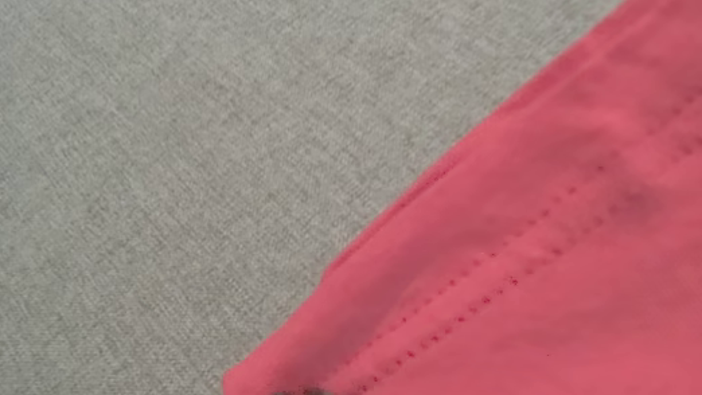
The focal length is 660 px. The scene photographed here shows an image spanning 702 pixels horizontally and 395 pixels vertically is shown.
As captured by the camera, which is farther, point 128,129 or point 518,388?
point 128,129

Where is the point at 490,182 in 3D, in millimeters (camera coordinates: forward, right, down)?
(149, 29, -3)

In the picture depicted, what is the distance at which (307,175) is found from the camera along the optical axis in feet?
0.523

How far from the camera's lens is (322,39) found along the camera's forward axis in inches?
7.50

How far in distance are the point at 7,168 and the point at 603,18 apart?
0.520 ft

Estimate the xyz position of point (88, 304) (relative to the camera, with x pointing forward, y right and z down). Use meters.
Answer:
(0.148, -0.061, 0.024)

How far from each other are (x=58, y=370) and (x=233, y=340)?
0.042 m

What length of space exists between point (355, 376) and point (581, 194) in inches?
2.44

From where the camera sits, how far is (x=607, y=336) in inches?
5.14

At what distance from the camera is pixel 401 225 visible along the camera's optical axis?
0.143 metres

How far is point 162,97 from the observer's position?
187mm

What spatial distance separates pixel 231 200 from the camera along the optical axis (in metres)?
0.159

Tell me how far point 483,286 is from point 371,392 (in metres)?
0.032

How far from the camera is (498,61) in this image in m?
0.174

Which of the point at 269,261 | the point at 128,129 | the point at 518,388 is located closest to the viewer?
the point at 518,388

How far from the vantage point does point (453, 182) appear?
149 millimetres

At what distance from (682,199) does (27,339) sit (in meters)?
0.147

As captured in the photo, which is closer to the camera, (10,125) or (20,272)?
(20,272)

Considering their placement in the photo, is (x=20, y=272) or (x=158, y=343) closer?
(x=158, y=343)

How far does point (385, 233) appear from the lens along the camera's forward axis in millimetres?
143

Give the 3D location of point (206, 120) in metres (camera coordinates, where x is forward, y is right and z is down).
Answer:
(0.178, -0.038, -0.020)

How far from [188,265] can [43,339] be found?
0.126 ft

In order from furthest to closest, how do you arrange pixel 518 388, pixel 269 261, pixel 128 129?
pixel 128 129
pixel 269 261
pixel 518 388
